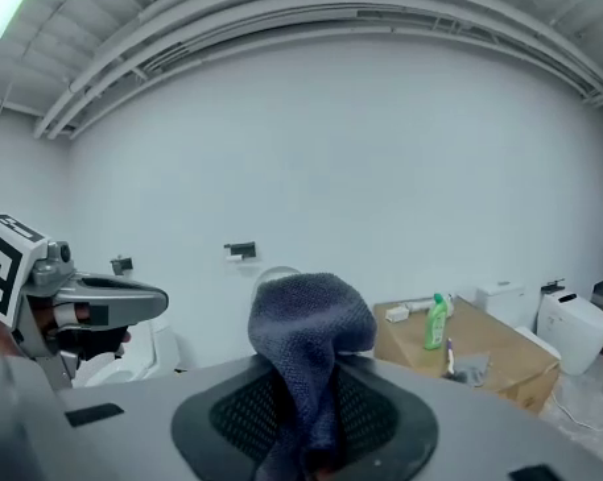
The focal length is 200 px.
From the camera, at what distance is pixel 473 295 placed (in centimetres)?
99.9

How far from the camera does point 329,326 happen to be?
8.0 centimetres

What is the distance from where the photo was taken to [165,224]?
1.258m

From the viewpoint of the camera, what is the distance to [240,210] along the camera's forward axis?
3.871 feet

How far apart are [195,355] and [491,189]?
241.3cm

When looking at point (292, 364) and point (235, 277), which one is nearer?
point (292, 364)

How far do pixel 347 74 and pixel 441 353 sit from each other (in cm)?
154.9

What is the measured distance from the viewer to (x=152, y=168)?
1.242 m

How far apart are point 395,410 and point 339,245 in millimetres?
1092

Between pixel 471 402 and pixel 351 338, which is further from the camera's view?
pixel 351 338

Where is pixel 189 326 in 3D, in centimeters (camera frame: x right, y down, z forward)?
(-83.5, 62.3, 129.7)

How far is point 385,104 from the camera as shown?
3.351 ft

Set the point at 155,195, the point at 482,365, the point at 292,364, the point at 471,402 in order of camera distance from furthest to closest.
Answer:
1. the point at 155,195
2. the point at 482,365
3. the point at 292,364
4. the point at 471,402

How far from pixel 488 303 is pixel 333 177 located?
116.9 centimetres

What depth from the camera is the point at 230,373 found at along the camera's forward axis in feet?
0.240

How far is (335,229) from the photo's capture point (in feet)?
3.668

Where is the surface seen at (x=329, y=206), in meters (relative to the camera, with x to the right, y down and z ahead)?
(0.155, -0.195, 1.113)

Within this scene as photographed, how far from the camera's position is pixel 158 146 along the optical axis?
4.018ft

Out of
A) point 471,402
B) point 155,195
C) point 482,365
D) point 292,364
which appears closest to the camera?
point 471,402

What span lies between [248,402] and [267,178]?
117.6cm

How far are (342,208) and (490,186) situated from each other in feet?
3.285

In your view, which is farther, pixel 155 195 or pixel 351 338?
pixel 155 195

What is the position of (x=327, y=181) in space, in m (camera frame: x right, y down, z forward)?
(0.147, -0.337, 1.102)
